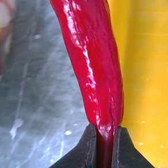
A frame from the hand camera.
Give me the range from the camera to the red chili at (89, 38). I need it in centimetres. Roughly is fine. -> 14 cm.
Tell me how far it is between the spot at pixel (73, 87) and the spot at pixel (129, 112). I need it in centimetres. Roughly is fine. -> 8 cm.
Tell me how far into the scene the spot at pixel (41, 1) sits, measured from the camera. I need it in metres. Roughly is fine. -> 0.37 m.
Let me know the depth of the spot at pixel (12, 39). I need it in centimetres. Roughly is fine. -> 39 cm.
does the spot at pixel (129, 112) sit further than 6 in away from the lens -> Yes.
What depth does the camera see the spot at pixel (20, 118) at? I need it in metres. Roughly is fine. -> 0.37 m.
